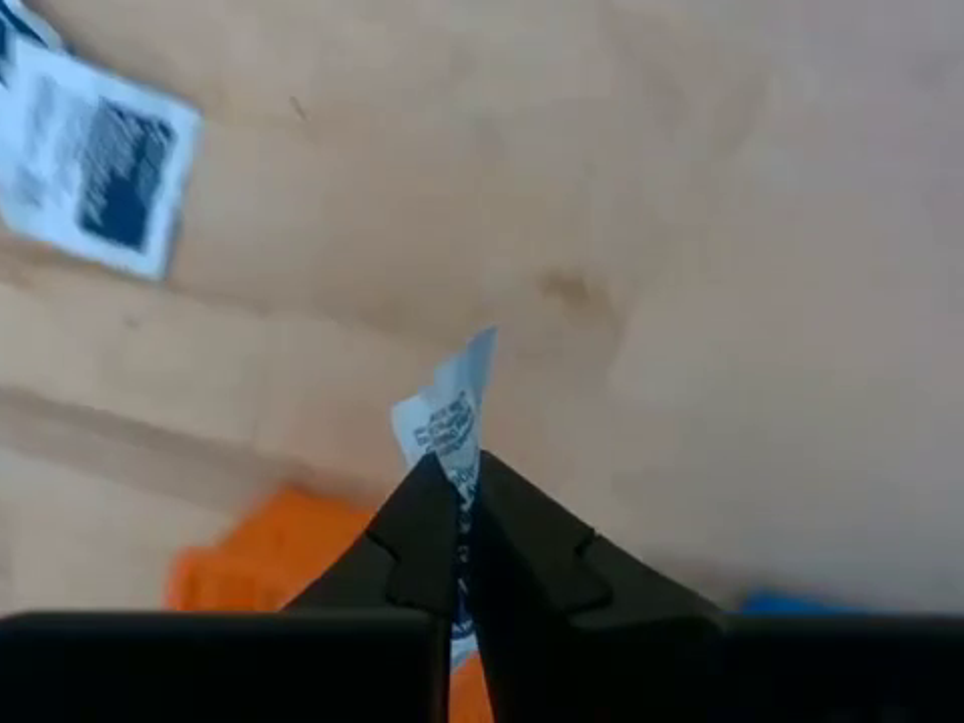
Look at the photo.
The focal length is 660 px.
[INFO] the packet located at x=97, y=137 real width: 5.3 cm
